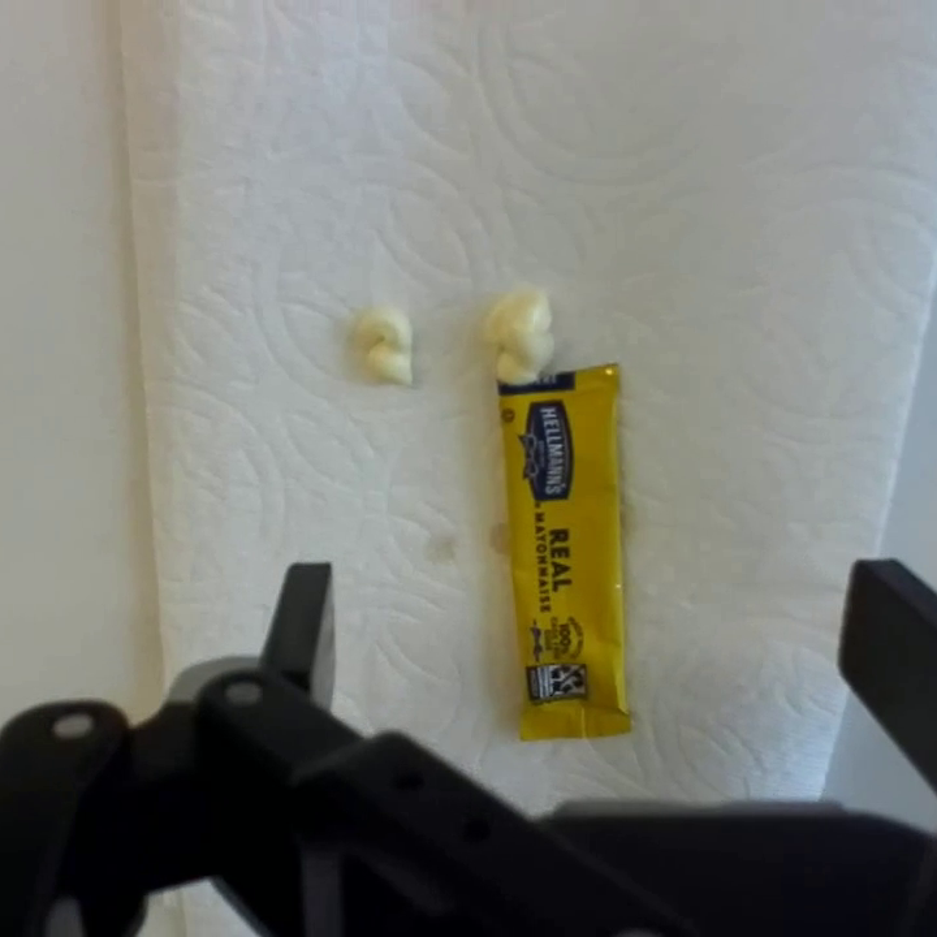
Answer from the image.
**How far does the folded white paper towel lie from the point of view of this shot?**
Approximately 21.8 cm

**How wide is the yellow snack from the gripper's point of view?**
Approximately 2.9 cm

